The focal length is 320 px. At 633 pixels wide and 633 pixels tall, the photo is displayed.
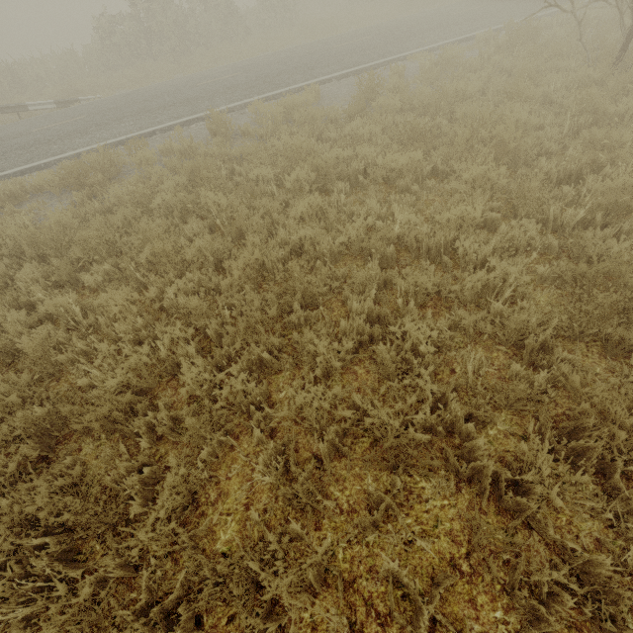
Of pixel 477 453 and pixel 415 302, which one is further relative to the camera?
pixel 415 302

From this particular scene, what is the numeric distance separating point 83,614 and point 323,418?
6.96 ft

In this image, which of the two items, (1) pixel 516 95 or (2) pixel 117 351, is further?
(1) pixel 516 95

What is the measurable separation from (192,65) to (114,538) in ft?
68.1

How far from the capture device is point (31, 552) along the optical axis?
240 centimetres

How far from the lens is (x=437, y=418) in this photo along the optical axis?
2.63 metres

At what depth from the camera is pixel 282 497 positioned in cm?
262

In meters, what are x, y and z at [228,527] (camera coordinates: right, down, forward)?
(-0.70, 1.69, 2.53)

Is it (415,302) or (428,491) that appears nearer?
(428,491)

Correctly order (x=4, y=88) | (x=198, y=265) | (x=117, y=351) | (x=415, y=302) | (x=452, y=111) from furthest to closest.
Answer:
1. (x=4, y=88)
2. (x=452, y=111)
3. (x=198, y=265)
4. (x=117, y=351)
5. (x=415, y=302)

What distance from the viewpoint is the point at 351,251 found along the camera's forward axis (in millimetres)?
4457

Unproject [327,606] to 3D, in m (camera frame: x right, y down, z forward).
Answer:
(0.08, 1.96, 2.14)

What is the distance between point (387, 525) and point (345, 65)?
524 inches

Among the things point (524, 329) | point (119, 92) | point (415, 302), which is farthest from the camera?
point (119, 92)

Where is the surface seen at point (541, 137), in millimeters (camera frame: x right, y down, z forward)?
(3735, -2964, 5254)

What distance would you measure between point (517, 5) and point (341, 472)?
1971 cm

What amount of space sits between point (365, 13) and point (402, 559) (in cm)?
2700

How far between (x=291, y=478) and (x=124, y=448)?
154cm

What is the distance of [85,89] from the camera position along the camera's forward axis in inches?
598

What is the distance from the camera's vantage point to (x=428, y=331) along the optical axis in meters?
2.97

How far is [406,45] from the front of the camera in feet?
38.0

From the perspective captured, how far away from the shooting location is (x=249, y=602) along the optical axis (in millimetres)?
2209

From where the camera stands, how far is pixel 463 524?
232 centimetres
